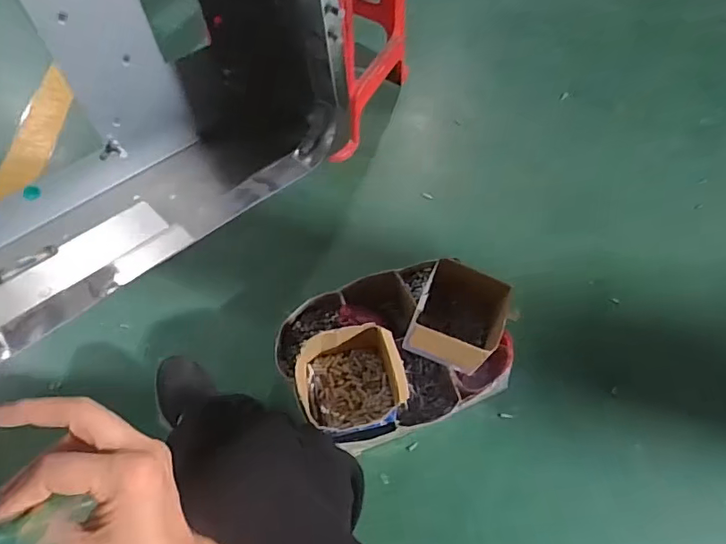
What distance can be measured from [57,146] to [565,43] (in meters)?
1.308

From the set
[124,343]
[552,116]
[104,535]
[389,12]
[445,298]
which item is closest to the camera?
[104,535]

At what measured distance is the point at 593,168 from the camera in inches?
49.63

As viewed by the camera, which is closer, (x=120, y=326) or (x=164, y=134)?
(x=164, y=134)

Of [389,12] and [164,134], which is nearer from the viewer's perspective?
[164,134]

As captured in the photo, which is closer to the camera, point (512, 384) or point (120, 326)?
point (120, 326)

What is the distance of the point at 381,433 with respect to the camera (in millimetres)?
826

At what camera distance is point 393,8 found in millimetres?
1190

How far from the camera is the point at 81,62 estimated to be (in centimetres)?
36.4

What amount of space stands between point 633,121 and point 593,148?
0.109 metres

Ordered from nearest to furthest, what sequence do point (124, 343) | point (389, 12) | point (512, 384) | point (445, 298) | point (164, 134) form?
point (164, 134), point (445, 298), point (124, 343), point (389, 12), point (512, 384)

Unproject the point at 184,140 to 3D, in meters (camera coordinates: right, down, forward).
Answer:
(-0.157, -0.116, 0.448)

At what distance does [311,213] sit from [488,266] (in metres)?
0.647

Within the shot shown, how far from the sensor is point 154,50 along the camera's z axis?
0.389 meters

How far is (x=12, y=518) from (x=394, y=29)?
47.59 inches

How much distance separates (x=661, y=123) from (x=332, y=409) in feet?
3.065

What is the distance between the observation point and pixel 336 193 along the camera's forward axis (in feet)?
3.977

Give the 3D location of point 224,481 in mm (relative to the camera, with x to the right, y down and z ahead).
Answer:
(-135, 204, 496)

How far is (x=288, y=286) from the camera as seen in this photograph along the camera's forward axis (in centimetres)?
116.9

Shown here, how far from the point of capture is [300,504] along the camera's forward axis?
43.3 cm

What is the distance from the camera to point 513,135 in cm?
147.2

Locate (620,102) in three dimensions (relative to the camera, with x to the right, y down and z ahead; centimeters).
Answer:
(60.6, -39.8, 119.5)

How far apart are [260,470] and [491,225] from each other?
1196 mm
